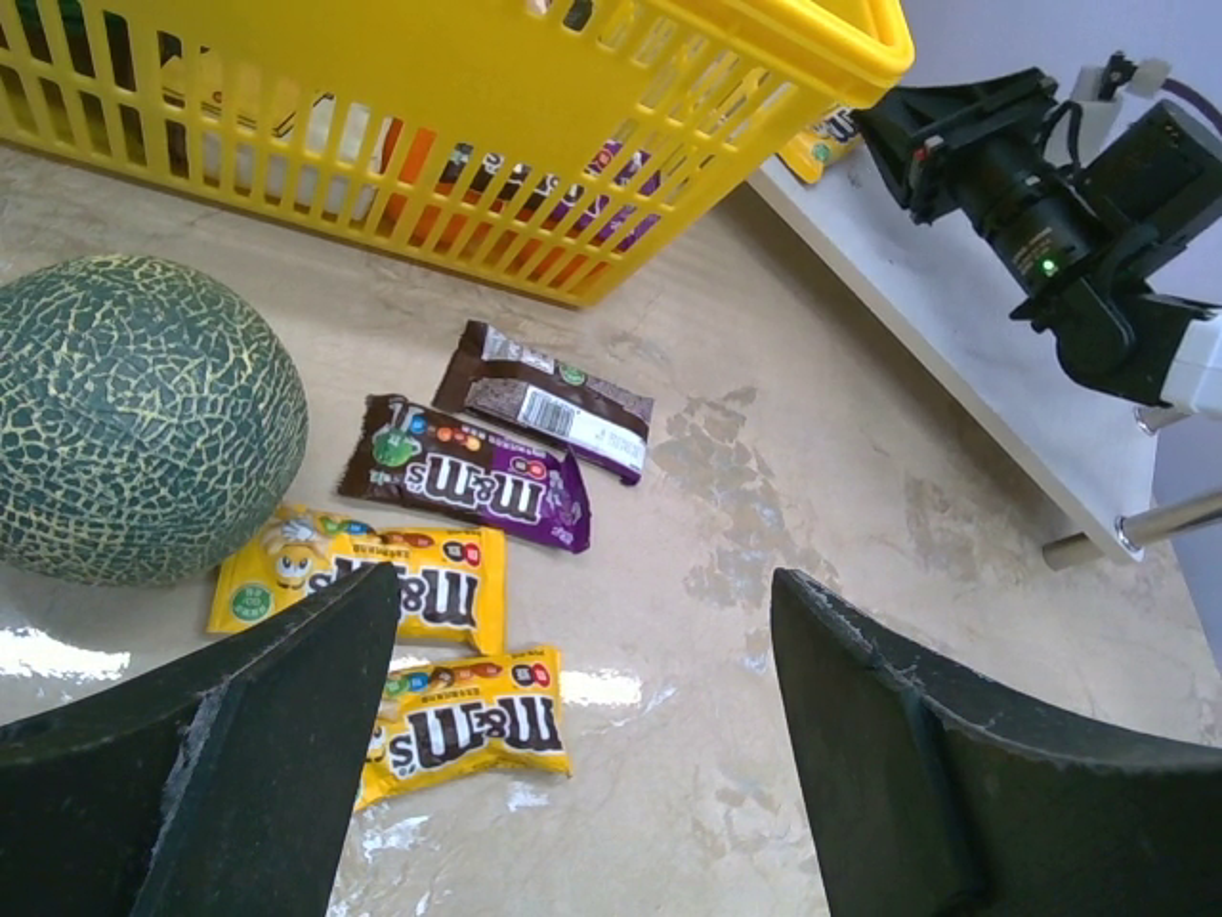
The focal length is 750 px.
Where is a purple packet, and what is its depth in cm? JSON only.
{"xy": [417, 459], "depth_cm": 37.4}
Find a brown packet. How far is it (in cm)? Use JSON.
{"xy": [499, 381], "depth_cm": 41.8}
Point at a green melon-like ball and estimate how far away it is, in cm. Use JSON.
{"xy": [155, 400], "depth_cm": 22.8}
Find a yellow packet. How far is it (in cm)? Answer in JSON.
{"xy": [461, 717], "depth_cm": 32.2}
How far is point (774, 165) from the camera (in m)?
0.550
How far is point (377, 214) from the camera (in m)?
0.390
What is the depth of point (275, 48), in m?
0.297
